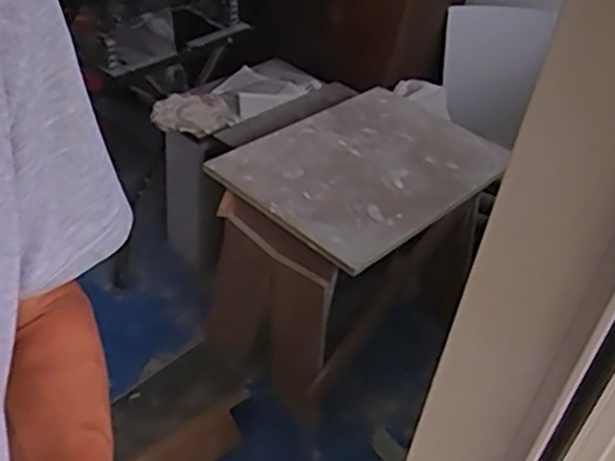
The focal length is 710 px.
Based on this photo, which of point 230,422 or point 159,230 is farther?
point 159,230

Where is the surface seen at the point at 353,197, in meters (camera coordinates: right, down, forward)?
(0.099, -0.071, 1.515)

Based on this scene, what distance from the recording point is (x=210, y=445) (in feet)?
5.08

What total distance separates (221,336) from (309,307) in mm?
367

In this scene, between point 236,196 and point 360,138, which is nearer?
point 236,196

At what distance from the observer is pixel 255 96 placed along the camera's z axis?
189.4 centimetres

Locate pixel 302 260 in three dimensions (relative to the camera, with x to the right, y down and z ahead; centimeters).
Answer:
(-1.1, 6.1, 145.5)

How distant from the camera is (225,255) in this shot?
5.463 feet

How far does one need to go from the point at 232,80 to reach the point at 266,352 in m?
0.79

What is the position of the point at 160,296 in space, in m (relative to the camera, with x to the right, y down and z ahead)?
(-0.378, 0.170, 1.804)

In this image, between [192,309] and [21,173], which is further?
[192,309]

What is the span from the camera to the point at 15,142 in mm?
254

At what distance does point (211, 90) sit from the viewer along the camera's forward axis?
75.73 inches

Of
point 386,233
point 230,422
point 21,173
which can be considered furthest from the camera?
point 230,422

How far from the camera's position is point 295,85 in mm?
1967

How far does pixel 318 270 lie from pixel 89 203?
43.43 inches

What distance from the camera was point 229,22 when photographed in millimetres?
2002

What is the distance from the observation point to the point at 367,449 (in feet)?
5.38

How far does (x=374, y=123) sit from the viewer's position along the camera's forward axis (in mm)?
1773

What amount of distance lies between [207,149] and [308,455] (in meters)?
0.78

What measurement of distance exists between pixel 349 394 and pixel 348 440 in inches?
4.35

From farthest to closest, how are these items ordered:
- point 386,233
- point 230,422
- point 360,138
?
point 360,138 → point 230,422 → point 386,233

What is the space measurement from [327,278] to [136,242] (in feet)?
2.08
